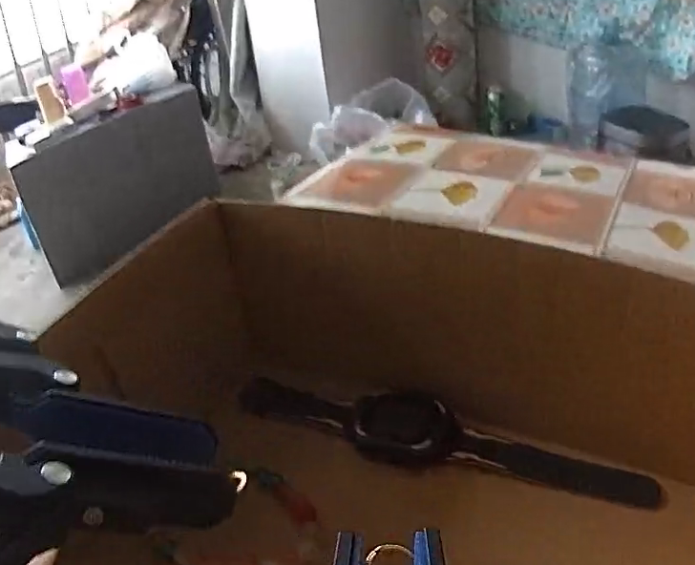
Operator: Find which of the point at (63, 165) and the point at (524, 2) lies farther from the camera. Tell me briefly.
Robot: My answer is the point at (524, 2).
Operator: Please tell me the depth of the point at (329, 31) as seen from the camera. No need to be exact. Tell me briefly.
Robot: The point at (329, 31) sits about 1.7 meters away.
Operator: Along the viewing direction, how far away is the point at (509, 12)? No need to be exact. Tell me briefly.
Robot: The camera is 1.9 meters from the point at (509, 12).
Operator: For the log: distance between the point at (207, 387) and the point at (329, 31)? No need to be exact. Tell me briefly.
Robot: Roughly 1.6 meters.
